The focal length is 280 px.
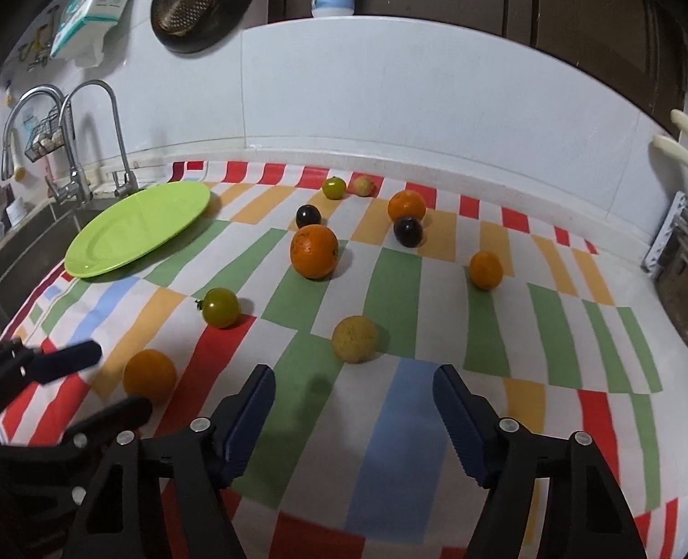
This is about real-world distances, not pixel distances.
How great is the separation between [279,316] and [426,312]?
0.354 feet

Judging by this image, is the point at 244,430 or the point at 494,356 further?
the point at 494,356

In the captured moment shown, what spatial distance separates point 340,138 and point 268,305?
0.277 m

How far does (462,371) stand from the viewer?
0.163 meters

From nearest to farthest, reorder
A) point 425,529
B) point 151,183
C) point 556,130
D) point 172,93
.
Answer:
point 425,529 → point 556,130 → point 172,93 → point 151,183

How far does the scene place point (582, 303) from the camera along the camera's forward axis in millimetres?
212

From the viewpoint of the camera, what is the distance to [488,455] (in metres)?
0.059

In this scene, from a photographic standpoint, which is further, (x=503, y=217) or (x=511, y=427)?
(x=503, y=217)

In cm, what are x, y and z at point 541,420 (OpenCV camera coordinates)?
(12.5, 8.9, 13.0)

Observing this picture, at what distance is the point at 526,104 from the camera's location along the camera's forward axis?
0.828 feet

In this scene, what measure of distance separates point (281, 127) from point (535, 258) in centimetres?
38.8

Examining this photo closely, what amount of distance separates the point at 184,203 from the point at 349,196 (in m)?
0.220

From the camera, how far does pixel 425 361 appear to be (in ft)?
0.554

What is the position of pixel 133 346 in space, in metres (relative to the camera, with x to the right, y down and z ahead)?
(-0.161, 0.048, 0.165)

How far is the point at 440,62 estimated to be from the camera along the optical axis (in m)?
0.257

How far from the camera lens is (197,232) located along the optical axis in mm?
283

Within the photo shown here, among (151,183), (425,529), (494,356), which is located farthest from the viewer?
(151,183)

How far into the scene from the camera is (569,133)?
24.9 centimetres

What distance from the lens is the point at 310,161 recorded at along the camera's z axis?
382 millimetres

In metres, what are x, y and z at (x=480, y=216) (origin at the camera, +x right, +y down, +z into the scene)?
(0.175, -0.083, 0.327)

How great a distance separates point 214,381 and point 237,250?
139mm

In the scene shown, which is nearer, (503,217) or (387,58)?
(387,58)

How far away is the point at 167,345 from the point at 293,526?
0.145 metres
